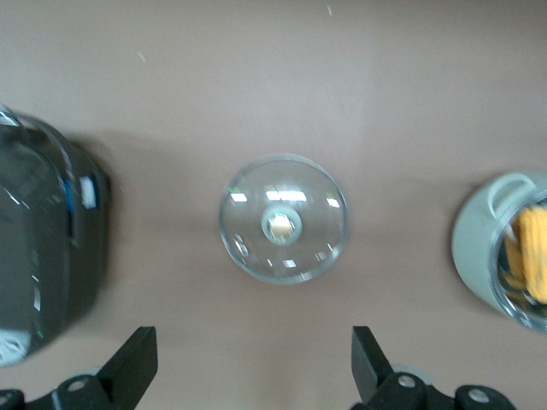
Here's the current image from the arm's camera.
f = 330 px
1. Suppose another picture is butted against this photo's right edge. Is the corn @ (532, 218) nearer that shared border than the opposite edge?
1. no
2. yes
2.
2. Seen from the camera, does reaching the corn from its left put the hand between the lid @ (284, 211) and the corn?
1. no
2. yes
2.
